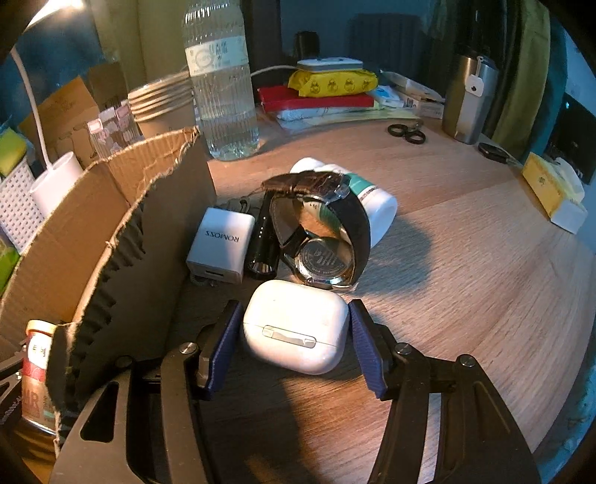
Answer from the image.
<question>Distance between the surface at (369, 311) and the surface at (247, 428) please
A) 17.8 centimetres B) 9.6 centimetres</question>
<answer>B</answer>
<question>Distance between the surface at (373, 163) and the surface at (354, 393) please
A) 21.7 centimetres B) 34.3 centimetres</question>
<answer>A</answer>
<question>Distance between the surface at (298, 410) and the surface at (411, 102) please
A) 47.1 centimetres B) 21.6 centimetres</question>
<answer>A</answer>
